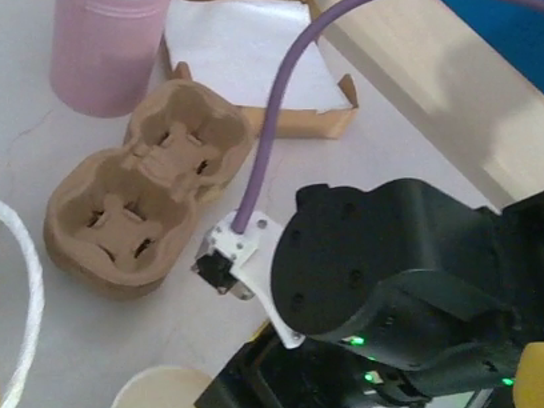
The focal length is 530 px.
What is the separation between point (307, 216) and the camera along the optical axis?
0.690 feet

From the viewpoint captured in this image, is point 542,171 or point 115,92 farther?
point 542,171

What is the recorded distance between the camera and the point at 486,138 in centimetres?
72.9

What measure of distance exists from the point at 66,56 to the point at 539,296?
44.4cm

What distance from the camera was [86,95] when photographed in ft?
1.69

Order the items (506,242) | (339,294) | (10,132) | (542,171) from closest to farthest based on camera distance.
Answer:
(339,294) → (506,242) → (10,132) → (542,171)

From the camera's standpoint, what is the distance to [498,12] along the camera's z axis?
0.64 metres

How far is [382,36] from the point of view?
76.6 centimetres

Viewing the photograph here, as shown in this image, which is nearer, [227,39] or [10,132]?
[10,132]

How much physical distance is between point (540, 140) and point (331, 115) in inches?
11.23

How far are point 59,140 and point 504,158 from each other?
1.870 ft

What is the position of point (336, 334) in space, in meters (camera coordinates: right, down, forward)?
(0.022, 0.044, 0.180)

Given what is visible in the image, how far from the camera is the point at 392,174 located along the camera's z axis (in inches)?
26.05

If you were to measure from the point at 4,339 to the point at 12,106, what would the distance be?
0.24 metres

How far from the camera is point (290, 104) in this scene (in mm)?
604

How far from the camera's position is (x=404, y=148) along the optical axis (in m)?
0.70

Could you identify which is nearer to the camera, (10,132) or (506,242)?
(506,242)

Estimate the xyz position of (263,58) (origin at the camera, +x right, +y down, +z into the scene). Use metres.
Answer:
(-0.011, -0.180, 0.638)

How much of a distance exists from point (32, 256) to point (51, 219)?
0.27 m

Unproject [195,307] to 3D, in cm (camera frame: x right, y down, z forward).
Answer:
(-6.9, 9.3, 47.5)

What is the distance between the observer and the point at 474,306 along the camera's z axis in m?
0.18

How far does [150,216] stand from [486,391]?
0.36 metres

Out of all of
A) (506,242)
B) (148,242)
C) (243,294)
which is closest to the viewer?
(506,242)
